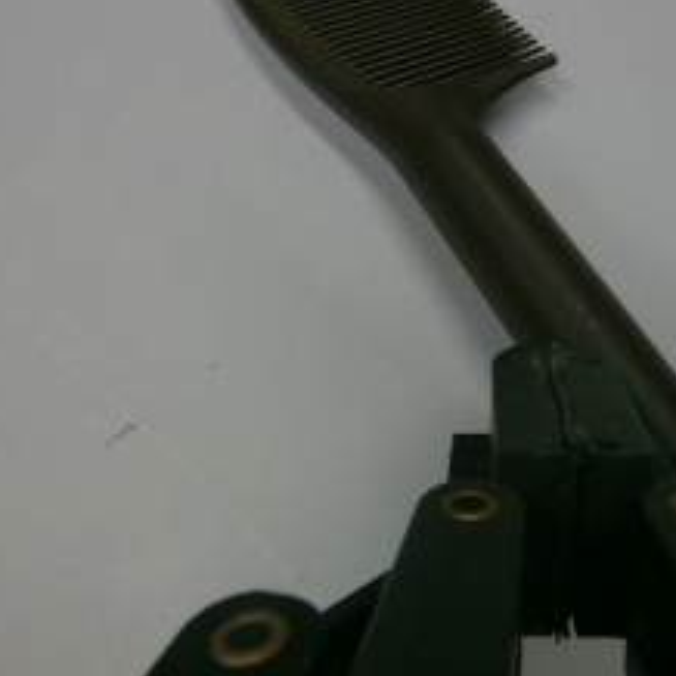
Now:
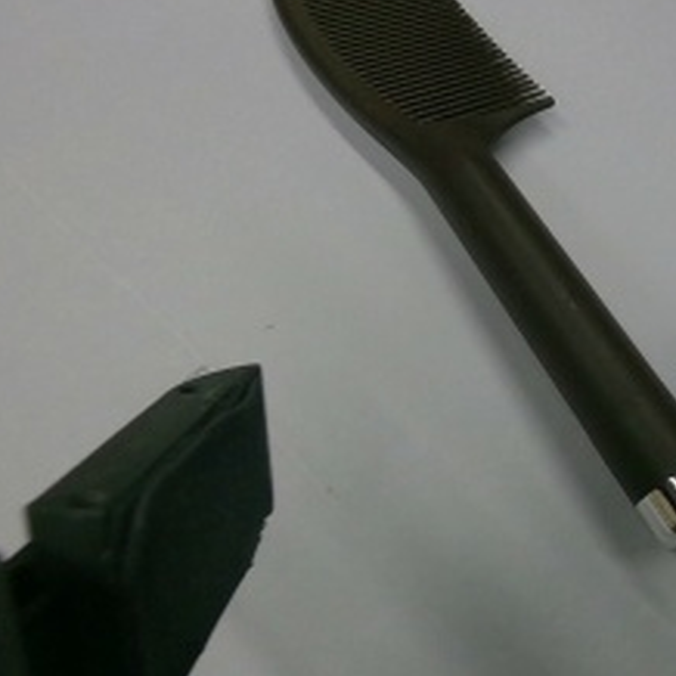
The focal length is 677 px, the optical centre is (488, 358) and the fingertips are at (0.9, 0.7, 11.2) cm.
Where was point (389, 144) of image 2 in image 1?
[352, 118]
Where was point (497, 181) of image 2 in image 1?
[487, 159]
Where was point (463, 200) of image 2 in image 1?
[444, 183]
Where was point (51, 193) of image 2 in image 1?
out of view
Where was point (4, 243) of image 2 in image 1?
out of view
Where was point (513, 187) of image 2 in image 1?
[506, 166]
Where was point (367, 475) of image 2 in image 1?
[348, 555]
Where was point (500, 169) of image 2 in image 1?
[491, 144]
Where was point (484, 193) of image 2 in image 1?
[470, 174]
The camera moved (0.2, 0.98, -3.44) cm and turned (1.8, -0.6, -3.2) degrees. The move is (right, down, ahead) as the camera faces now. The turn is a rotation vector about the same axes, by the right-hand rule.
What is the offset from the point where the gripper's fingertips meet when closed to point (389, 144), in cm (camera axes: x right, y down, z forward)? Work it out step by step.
Match in image 1: (352, 118)
Lens distortion: small
With the camera's turn undone = (352, 118) rotated by (-1.8, 0.6, 3.2) degrees = (374, 135)
Shift in x = 374 - 389 = -15 px
Pixels from centre = 374 - 488 = -114 px
Depth = (focal length * move right - pixels from centre * move ahead) / shift = (677 * 0.2 - (-114) * (-3.44)) / (-15) = (135.4 - 392.16) / (-15) = -256.76 / (-15) = 17.1 cm
Right of the camera = (x - centre x) * depth / focal length = (389 - 488) * 17.1 / 677 = -2.5 cm
Down from the camera = (y - centre y) * depth / focal length = (144 - 358) * 17.1 / 677 = -5.4 cm
From the fingertips = (right, down, depth) - fingertips = (-2.5, -5.4, 17.1) - (0.9, 0.7, 11.2) = (-3.4, -6.1, 5.9) cm
Between the fingers? no
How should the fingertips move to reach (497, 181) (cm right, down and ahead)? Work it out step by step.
Match in image 1: (487, 159)
Lens distortion: small
With the camera's turn undone = (487, 159) rotated by (-1.8, 0.6, 3.2) degrees = (504, 182)
Shift in x = 504 - 497 = 7 px, too small to triangulate
Depth: about 16.3 cm
Right of the camera = (x - centre x) * depth / focal length = (497 - 488) * 16.3 / 677 = 0.2 cm
Down from the camera = (y - centre y) * depth / focal length = (181 - 358) * 16.3 / 677 = -4.3 cm
From the fingertips = (right, down, depth) - fingertips = (0.2, -4.3, 16.3) - (0.9, 0.7, 11.2) = (-0.7, -5.0, 5.1) cm
Between the fingers? no
